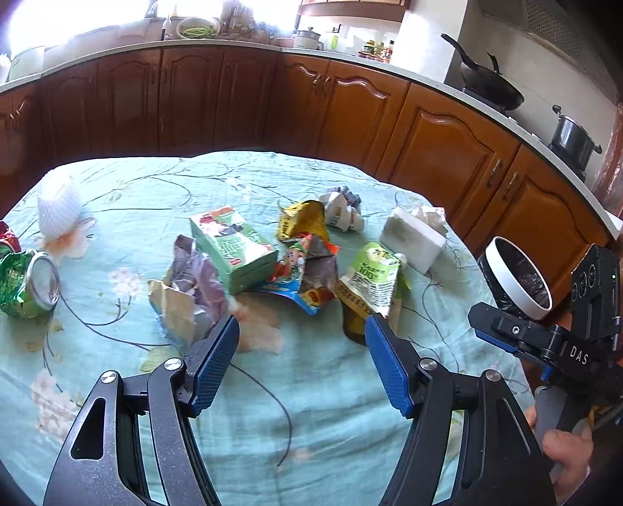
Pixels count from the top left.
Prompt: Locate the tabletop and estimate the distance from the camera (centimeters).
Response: column 331, row 408, 14.7 centimetres

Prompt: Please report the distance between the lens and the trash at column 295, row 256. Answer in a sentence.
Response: The picture puts the trash at column 295, row 256 at a depth of 20.7 centimetres.

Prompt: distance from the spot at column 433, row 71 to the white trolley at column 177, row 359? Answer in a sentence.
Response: I can't spot any white trolley.

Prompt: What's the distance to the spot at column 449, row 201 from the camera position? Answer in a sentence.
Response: The distance between the camera and the spot at column 449, row 201 comes out to 72.6 centimetres.

